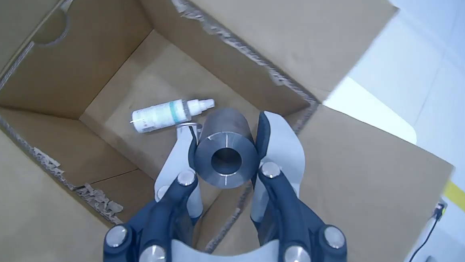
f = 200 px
Input: teleop here, will the white bottle fit between the pads at 20mm open? Answer yes or no.
Output: No
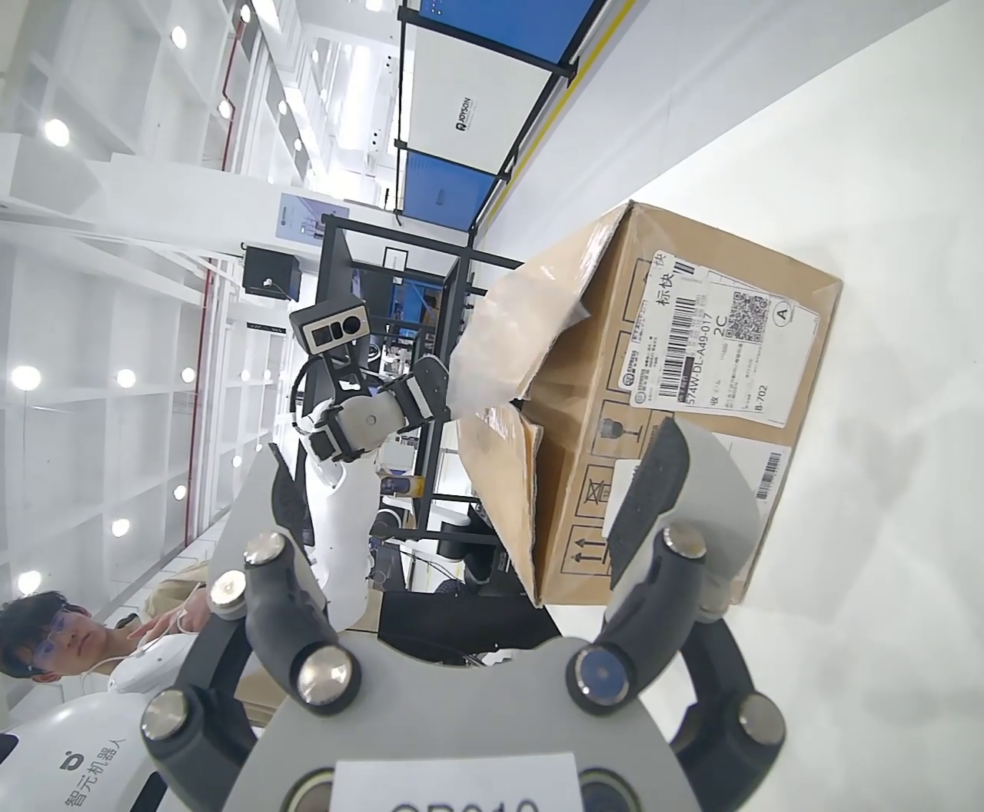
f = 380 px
Input: teleop here, will the white shipping label fit between the pads at 130mm open? Answer yes or no.
Output: Yes
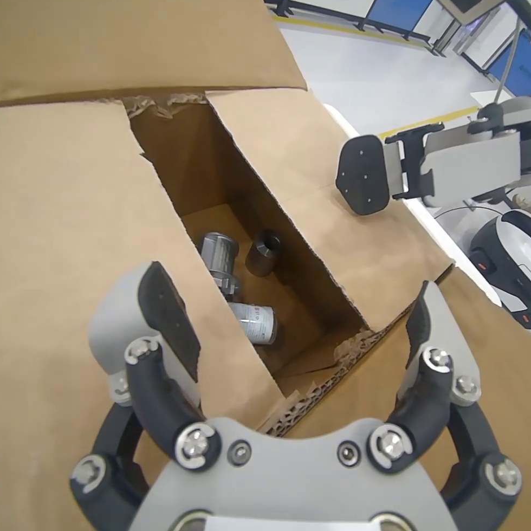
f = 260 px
Input: teleop here, will the black cylinder fit between the pads at 20mm open? Answer yes or no.
Output: No
